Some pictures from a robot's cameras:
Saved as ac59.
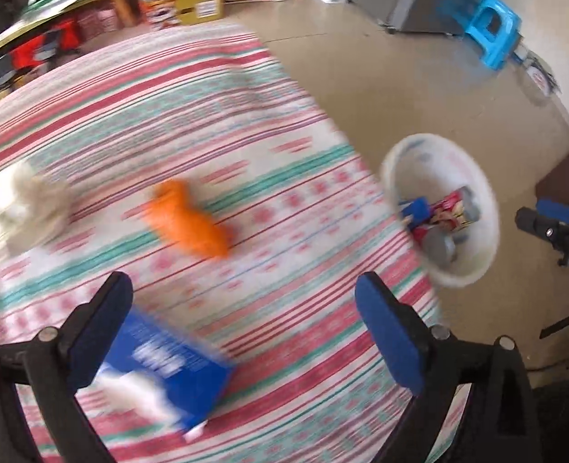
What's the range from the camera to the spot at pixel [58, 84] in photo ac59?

21.2 centimetres or so.

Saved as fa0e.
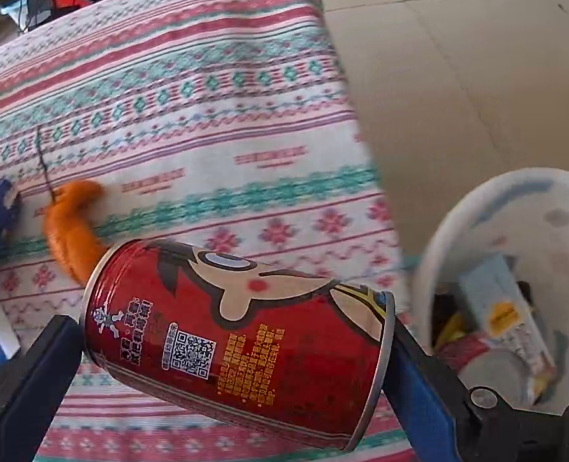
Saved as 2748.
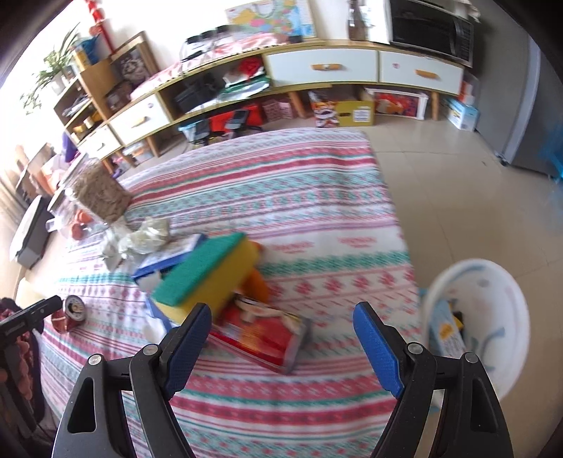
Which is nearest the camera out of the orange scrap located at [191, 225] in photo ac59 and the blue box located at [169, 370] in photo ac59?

The nearer one is the blue box.

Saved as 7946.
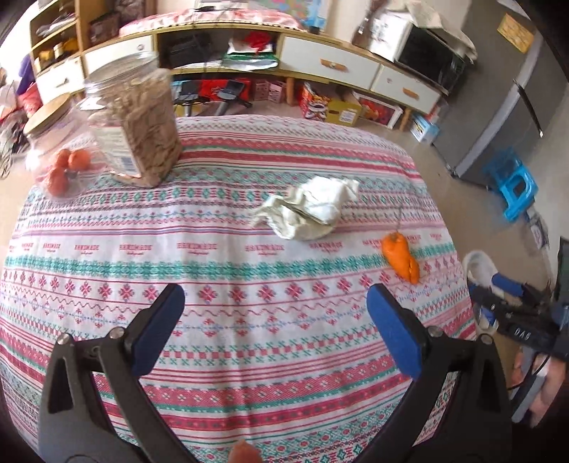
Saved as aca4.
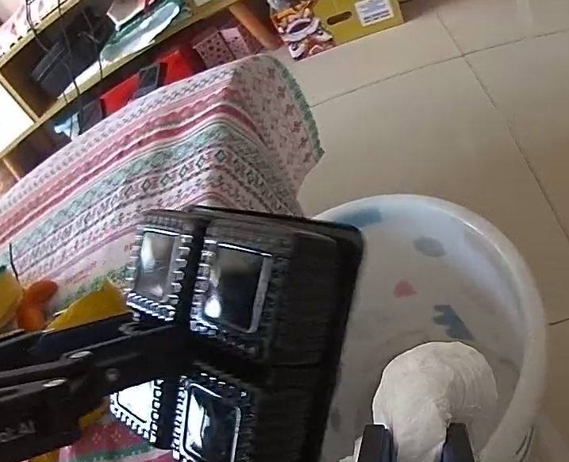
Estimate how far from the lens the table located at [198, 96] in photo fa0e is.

The camera is 24.2 centimetres from the table located at [198, 96] in photo fa0e.

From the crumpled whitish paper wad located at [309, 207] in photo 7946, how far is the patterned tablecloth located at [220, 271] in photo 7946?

Close to 10.4 centimetres.

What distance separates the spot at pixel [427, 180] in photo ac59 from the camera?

About 37.8 centimetres from the camera.

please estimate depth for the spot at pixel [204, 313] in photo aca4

The spot at pixel [204, 313] in photo aca4 sits about 18.4 centimetres away.

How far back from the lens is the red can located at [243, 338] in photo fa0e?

About 9.5 centimetres.

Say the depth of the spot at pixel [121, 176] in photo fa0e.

About 22.5 centimetres.

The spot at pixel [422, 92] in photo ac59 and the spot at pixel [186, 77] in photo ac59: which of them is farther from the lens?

The spot at pixel [422, 92] in photo ac59 sits farther back.

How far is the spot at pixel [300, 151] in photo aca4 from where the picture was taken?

61.6 centimetres from the camera.

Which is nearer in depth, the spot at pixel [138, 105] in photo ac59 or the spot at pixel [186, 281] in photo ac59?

The spot at pixel [186, 281] in photo ac59.

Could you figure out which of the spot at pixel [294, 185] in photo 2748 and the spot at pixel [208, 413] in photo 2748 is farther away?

The spot at pixel [294, 185] in photo 2748 is further away.

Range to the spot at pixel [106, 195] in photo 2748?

The camera is 29.6 centimetres from the spot at pixel [106, 195] in photo 2748.

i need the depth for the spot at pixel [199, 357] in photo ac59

About 15.4 centimetres from the camera.

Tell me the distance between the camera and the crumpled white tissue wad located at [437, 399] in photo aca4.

11.2 centimetres, roughly.

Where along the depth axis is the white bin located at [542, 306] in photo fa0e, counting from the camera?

Its depth is about 30.6 centimetres.

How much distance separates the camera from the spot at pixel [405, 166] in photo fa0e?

Around 57.6 centimetres.

